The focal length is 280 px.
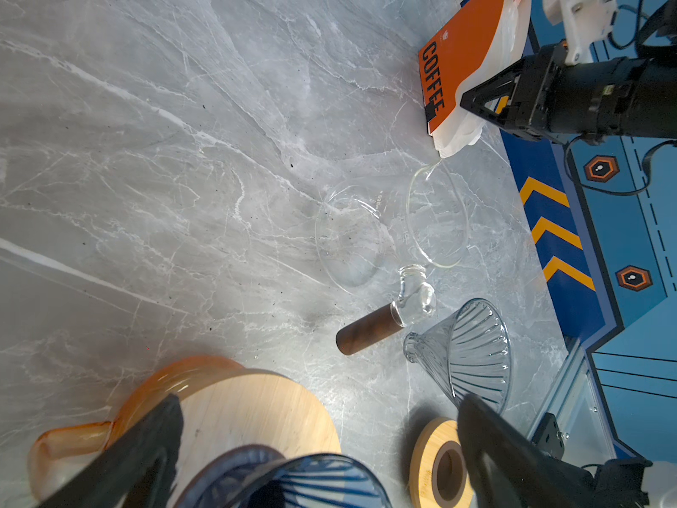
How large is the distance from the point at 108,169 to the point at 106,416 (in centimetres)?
15.5

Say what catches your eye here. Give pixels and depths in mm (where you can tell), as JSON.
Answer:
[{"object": "clear dripper", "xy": [472, 346]}, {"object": "blue dripper", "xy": [300, 479]}, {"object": "wooden ring", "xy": [436, 466]}, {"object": "filter pack", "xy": [453, 56], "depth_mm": 385}, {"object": "glass jug", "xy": [366, 237]}]

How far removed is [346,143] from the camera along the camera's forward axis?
32.7 centimetres

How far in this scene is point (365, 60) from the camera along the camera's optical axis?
1.192 ft

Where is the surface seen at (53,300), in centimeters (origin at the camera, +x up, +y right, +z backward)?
(-2.7, -17.8, -16.7)

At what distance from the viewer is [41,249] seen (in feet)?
0.55

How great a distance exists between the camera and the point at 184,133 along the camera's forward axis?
0.736 ft

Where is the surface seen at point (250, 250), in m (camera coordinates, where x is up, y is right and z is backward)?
(0.003, -0.078, -0.245)

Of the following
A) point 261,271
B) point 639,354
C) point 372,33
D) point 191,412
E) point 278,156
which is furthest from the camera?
point 639,354

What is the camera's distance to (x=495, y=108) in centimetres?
34.8

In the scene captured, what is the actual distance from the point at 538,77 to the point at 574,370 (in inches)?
22.98

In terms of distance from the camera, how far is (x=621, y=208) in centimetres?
52.9

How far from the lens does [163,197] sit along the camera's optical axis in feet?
0.69

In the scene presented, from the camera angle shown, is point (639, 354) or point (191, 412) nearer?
point (191, 412)

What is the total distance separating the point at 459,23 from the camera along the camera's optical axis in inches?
14.78

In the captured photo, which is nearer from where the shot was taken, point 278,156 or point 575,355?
point 278,156

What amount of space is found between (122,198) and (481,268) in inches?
18.25

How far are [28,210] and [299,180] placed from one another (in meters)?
0.20
